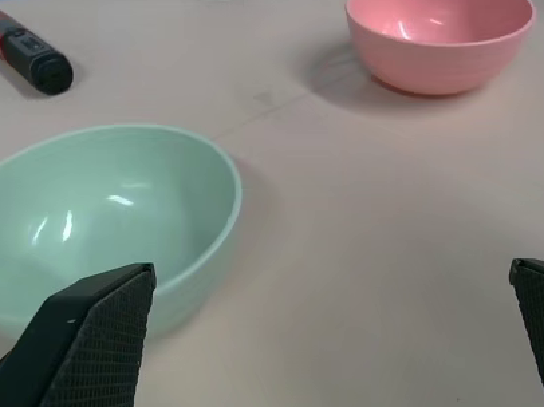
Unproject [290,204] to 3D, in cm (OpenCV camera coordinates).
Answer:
(1.1, 0.1, 31.8)

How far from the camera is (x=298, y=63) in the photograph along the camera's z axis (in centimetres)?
45.5

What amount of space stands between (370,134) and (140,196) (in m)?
0.163

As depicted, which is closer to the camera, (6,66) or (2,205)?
(2,205)

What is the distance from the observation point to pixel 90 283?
0.087 meters

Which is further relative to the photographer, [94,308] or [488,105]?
[488,105]

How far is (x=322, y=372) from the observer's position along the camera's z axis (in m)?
0.229

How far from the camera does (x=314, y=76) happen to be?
1.428 feet

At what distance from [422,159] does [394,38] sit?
0.083m

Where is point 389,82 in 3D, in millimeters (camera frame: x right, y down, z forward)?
(87, -89, 396)

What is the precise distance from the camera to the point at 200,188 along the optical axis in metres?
0.284

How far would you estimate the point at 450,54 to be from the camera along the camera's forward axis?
34.6cm

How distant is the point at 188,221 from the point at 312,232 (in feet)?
0.227

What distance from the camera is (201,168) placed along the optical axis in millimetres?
282

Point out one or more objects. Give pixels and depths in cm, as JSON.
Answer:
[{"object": "green bowl", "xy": [87, 221], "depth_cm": 29.7}]

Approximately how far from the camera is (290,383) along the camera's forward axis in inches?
8.94

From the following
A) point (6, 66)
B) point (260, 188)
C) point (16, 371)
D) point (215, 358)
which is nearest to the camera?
point (16, 371)

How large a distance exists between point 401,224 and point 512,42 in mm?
152
